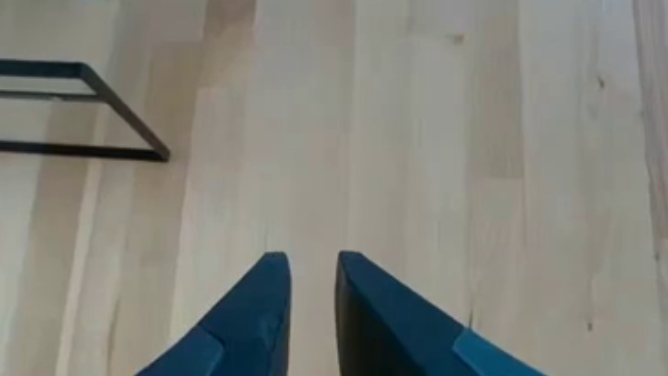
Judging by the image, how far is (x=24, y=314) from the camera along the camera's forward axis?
0.483m

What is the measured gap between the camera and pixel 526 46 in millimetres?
531

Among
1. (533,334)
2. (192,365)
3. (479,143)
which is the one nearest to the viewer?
(192,365)

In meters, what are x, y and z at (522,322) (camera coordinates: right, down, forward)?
(0.142, 0.103, 0.478)

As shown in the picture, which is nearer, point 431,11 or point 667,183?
point 667,183

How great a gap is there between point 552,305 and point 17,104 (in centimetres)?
50.0

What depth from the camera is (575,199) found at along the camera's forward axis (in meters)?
0.500

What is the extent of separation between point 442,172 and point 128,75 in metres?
0.297

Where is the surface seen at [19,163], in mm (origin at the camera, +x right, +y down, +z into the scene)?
(-293, -23, 516)

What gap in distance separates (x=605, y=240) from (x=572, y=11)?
0.653 feet

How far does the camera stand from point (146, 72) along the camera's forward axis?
535 mm

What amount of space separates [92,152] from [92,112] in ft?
0.133

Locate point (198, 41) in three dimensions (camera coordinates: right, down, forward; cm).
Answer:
(-12.8, -13.8, 54.0)

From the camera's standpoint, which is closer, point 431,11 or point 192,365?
point 192,365

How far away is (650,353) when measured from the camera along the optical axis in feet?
1.548

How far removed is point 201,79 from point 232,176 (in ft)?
0.321

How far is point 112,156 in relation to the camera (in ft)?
1.685

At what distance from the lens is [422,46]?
53.4 centimetres

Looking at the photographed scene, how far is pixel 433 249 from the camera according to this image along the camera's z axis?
49.2 cm

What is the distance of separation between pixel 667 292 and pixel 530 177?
129 mm

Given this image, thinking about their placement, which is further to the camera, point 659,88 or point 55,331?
point 659,88

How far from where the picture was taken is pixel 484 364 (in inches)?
2.70

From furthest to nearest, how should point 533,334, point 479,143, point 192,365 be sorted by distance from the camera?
point 479,143 → point 533,334 → point 192,365
